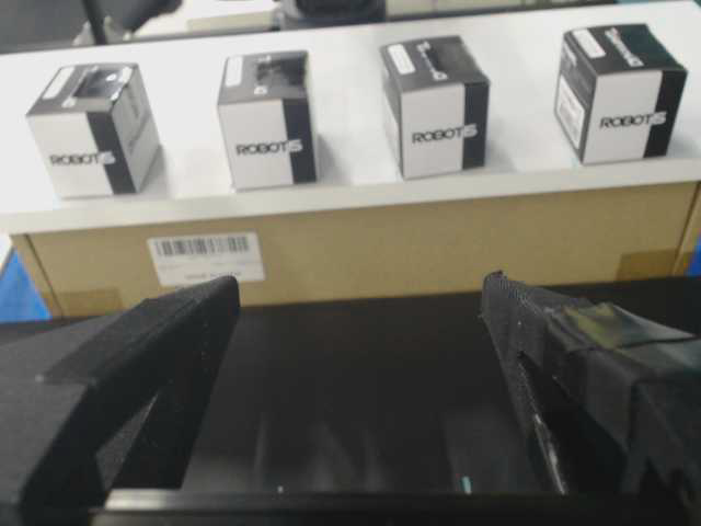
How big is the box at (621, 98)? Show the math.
Physical size ≈ 7.5 cm
Endpoints: (621, 25), (621, 160)
Size in pixels = 160 − 25 = 135 px
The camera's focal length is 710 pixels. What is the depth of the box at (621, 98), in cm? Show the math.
Depth = focal length × physical size ÷ size in pixels = 710 × 7.5 ÷ 135 = 39.4 cm
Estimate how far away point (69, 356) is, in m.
0.10
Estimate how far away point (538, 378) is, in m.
0.14
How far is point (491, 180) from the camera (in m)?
0.40
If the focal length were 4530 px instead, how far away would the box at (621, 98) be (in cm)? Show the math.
Depth = focal length × physical size ÷ size in pixels = 4530 × 7.5 ÷ 135 = 251.7 cm
